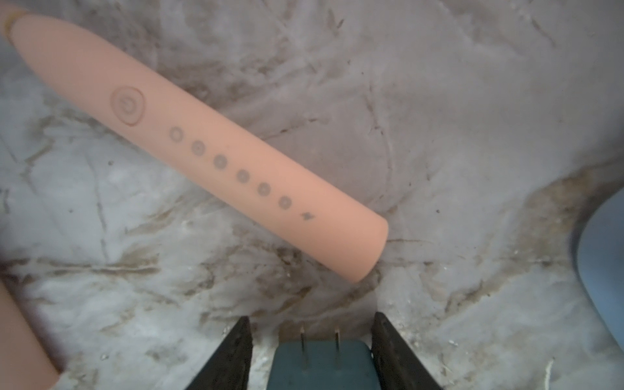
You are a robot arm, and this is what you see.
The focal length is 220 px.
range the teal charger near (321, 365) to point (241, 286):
4.3 centimetres
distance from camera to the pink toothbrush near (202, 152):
6.7 centimetres
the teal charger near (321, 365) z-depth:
8.2 centimetres
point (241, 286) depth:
9.6 centimetres
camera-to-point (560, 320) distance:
9.0 centimetres
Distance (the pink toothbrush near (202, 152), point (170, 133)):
1.1 centimetres
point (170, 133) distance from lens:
6.7 centimetres
